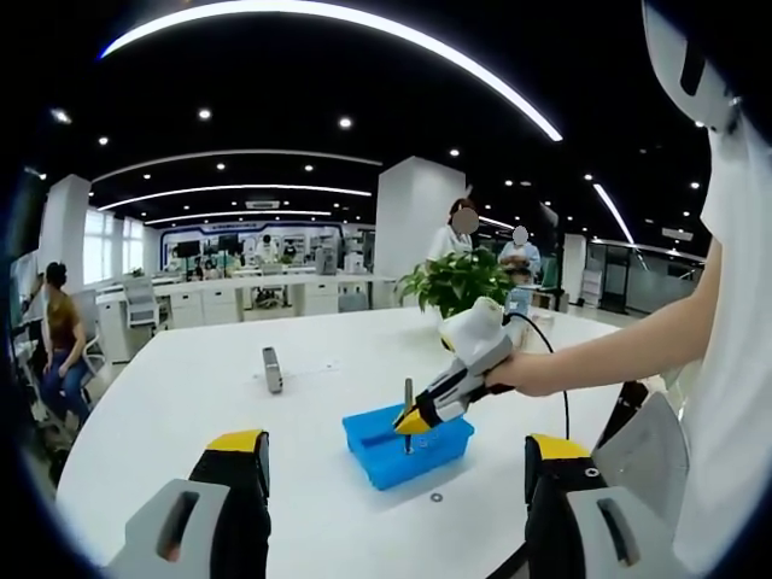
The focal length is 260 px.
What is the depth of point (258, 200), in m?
4.605
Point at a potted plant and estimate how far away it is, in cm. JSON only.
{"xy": [449, 284], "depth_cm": 77.4}
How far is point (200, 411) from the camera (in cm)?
36.0
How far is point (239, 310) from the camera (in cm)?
230.8
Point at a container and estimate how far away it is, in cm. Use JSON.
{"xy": [376, 445], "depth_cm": 36.2}
